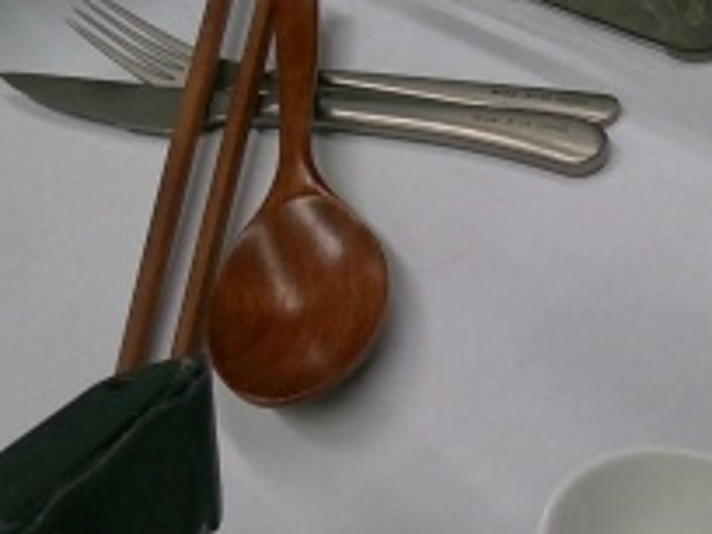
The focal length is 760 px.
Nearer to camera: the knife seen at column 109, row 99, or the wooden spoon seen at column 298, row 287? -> wooden spoon
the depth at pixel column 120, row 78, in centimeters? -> 30.5
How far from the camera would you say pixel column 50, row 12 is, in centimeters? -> 36.7
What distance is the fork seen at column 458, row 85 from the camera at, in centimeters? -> 23.1
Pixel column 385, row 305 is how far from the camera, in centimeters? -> 17.1
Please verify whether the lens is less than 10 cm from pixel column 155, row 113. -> no
